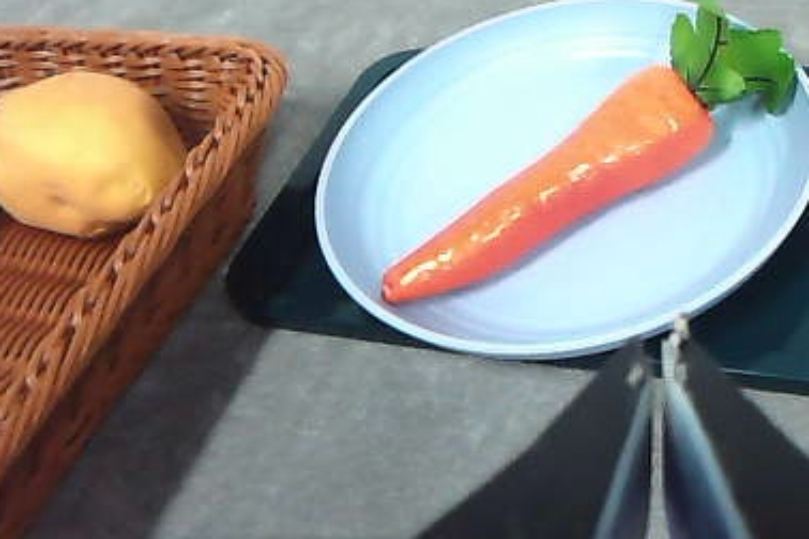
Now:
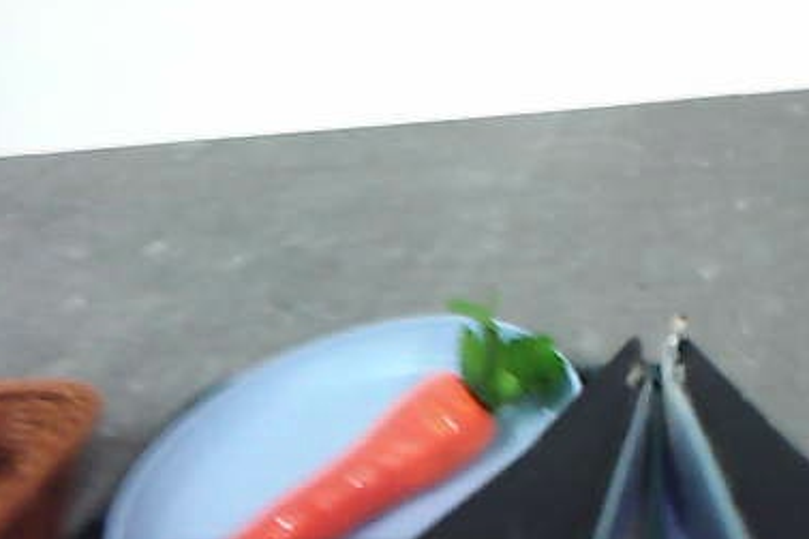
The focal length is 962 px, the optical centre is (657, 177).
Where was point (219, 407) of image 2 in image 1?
[407, 79]
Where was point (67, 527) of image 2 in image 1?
[262, 193]
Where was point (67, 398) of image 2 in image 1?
[248, 60]
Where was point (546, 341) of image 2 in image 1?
[770, 34]
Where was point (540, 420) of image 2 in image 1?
[761, 126]
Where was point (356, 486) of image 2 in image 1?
[572, 181]
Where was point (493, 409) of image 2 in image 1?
[710, 109]
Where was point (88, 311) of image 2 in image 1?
out of view
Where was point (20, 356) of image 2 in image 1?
[177, 3]
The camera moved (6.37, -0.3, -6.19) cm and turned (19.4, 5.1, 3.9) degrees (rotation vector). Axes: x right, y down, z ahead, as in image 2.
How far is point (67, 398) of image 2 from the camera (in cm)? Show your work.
In image 1: (248, 60)
Lens distortion: small
Corrected for the turn = (248, 60) rotated by (-19.4, -5.1, -3.9) degrees = (136, 425)
Disparity in x = 136 − 67 = 69 px
Pixels from centre = 136 − 657 = -521 px
Depth = (focal length × move right − pixels from centre × move ahead) / disparity = (962 × 6.37 − (-521) × (-6.19)) / 69 = (6127.94 − 3224.99) / 69 = 2902.95 / 69 = 42.1 cm
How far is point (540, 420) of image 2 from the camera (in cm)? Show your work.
In image 1: (761, 126)
Lens distortion: small
Corrected for the turn = (761, 126) rotated by (-19.4, -5.1, -3.9) degrees = (684, 454)
Disparity in x = 684 − 540 = 144 px
Pixels from centre = 684 − 657 = 27 px
Depth = (focal length × move right − pixels from centre × move ahead) / disparity = (962 × 6.37 − 27 × (-6.19)) / 144 = (6127.94 − (-167.13)) / 144 = 6295.07 / 144 = 43.7 cm
